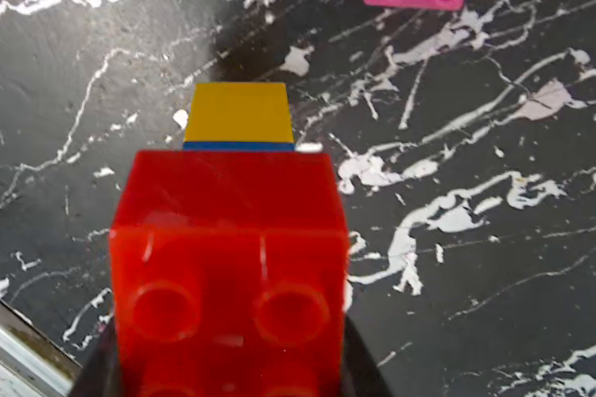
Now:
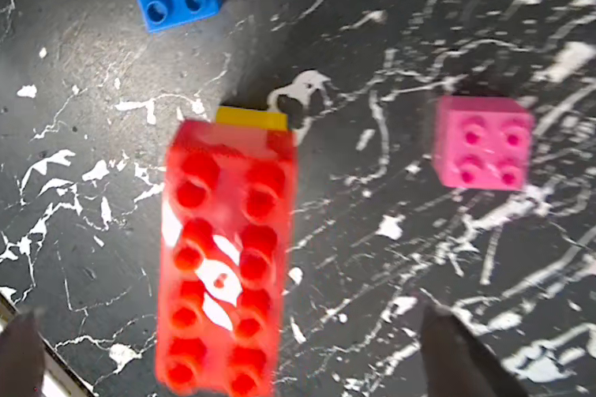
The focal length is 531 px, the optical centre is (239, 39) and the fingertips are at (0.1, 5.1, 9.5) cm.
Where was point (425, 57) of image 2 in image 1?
out of view
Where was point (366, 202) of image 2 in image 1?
[268, 29]
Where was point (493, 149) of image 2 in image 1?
out of view
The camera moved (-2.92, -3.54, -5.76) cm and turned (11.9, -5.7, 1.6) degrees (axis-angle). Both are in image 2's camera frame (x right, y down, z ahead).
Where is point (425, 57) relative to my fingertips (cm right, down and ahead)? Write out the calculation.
Same point in image 1: out of view, so can't triangulate
Depth by eye ≈ 23.5 cm
Right of the camera = (x - centre x) · depth / focal length = (425 - 239) · 23.5 / 531 = 8.2 cm
Down from the camera = (y - centre y) · depth / focal length = (57 - 39) · 23.5 / 531 = 0.8 cm
Offset = (right, down, depth) - fingertips = (8.2, 0.8, 23.5) - (0.1, 5.1, 9.5) = (8.1, -4.3, 14.0) cm
Would the fingertips close on that exact spot? no
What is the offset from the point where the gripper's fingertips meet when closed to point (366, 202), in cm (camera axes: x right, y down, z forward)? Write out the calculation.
Same point in image 1: (268, 29)
Lens distortion: small, but non-square pixels can throw off triangulation
Depth by eye ≈ 25.3 cm
Right of the camera ≈ 6.1 cm
Down from the camera ≈ 7.2 cm
Offset = (right, down, depth) - fingertips = (6.1, 7.2, 25.3) - (0.1, 5.1, 9.5) = (6.0, 2.1, 15.8) cm
Would the fingertips close on that exact spot? no
